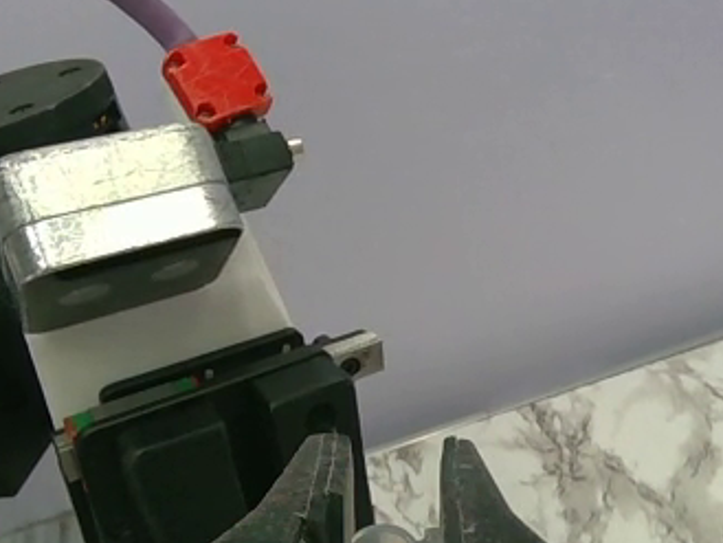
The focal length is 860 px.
Would you say point x=161, y=192 or point x=488, y=161 is farther from the camera?
Answer: Point x=488, y=161
distance camera point x=25, y=399
Answer: Around 28.7 centimeters
In the actual world, point x=313, y=280 is how far from point x=339, y=295?
Answer: Around 2.7 centimeters
